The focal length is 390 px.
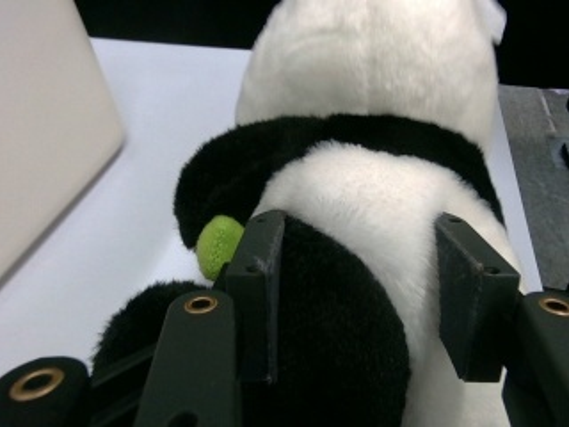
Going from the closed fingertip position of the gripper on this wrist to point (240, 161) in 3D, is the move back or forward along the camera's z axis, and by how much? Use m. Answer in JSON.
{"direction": "forward", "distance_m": 0.042}

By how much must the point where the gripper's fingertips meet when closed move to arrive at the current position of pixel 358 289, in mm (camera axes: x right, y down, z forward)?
(2, 15, 3)

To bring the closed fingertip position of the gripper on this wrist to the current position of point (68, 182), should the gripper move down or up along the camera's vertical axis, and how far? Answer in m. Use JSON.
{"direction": "up", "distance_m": 0.030}

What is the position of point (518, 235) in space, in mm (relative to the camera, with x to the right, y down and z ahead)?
(163, 16, 255)

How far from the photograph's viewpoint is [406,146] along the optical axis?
5.58 inches

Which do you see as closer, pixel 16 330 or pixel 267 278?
pixel 267 278

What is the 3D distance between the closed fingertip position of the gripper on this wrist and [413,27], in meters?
0.097

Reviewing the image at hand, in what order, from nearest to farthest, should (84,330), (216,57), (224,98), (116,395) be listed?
(116,395) → (84,330) → (224,98) → (216,57)

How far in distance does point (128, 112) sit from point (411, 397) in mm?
365

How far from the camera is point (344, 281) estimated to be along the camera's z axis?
11.6cm

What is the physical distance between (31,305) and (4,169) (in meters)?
0.082

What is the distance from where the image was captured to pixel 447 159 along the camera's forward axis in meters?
0.140

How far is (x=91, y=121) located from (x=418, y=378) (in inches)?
11.41

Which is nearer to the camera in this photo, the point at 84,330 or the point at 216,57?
the point at 84,330

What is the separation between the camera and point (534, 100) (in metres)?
1.465

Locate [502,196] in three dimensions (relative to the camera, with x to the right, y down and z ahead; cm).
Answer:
(16.6, -1.3, 27.9)

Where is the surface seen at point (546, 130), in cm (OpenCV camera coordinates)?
(97.3, -30.7, 133.9)

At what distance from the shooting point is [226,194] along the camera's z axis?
0.153m

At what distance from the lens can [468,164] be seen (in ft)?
0.469

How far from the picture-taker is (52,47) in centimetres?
25.2

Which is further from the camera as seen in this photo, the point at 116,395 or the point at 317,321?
the point at 317,321

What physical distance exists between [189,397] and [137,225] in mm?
255

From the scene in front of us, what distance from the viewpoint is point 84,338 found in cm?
23.2

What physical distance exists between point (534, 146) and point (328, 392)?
4.906ft

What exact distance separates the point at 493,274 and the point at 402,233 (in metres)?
0.034

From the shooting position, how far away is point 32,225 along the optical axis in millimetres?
267

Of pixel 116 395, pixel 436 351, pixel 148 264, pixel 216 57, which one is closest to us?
pixel 116 395
